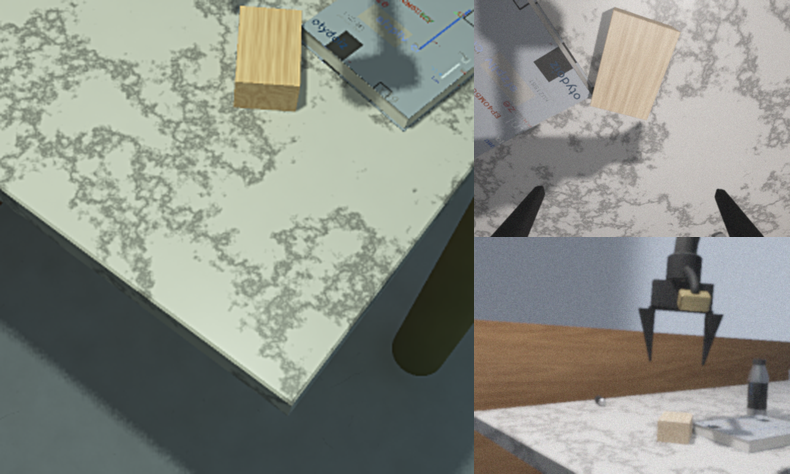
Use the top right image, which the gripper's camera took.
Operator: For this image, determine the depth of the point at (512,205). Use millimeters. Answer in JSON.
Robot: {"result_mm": 299}
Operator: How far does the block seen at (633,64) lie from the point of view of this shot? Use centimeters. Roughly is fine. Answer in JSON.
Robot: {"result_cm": 18}
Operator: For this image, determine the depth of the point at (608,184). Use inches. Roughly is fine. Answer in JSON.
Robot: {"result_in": 11}
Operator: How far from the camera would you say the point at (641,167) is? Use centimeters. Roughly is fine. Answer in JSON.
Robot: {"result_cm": 28}
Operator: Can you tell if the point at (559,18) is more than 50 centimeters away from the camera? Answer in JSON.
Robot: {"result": false}
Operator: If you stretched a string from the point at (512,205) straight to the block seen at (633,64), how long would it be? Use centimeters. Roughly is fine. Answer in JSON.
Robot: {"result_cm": 25}
